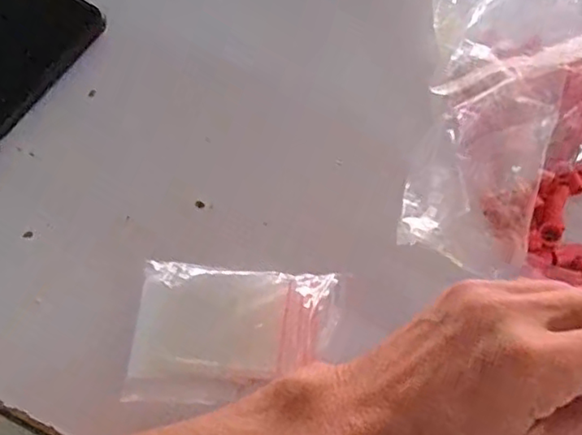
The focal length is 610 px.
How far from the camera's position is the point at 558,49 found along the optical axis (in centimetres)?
35.0

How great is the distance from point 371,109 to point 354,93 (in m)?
0.02

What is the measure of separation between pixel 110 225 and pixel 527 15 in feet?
0.93

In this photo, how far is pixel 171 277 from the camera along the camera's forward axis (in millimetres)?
332

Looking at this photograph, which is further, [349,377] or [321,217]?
[321,217]

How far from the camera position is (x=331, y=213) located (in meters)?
0.45

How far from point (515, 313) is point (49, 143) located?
28.8 cm

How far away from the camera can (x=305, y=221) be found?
1.429 ft

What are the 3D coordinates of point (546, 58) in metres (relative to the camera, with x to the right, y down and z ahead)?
(0.145, -0.090, 0.347)

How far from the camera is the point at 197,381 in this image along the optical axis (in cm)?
31.3

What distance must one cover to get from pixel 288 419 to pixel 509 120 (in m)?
0.21

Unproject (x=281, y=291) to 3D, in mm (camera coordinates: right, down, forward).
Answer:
(-5, 40, 328)

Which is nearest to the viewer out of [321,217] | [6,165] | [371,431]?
[371,431]

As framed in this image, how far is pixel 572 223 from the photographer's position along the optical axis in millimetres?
364

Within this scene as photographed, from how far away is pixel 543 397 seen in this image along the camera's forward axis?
0.23m

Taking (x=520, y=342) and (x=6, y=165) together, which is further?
(x=6, y=165)

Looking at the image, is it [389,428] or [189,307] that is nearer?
[389,428]

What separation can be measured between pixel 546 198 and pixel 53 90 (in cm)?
30.6

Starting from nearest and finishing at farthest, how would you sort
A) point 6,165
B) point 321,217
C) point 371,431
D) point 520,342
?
point 520,342 → point 371,431 → point 6,165 → point 321,217

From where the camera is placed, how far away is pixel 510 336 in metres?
0.22

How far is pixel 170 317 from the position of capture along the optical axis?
0.32 metres

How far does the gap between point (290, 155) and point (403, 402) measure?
230mm

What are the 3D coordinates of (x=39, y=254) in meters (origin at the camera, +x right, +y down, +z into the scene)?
(-0.145, 0.021, 0.354)
